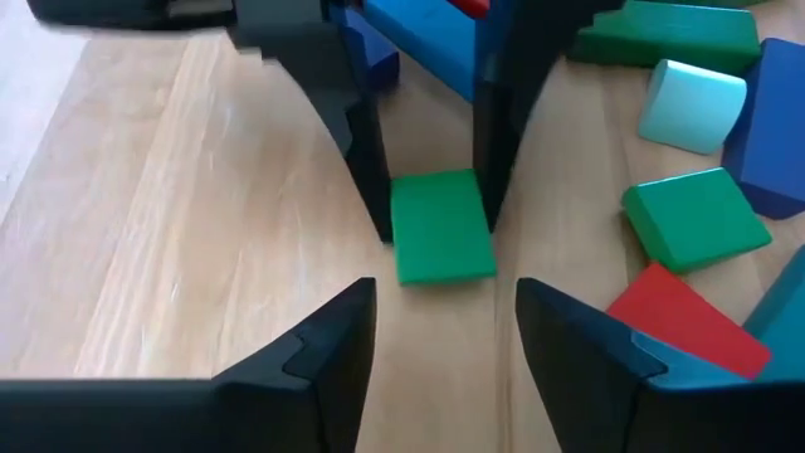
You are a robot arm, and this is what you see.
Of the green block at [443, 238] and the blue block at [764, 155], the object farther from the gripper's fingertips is the blue block.
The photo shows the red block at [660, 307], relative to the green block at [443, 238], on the right.
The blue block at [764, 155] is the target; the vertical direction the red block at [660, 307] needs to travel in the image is up.
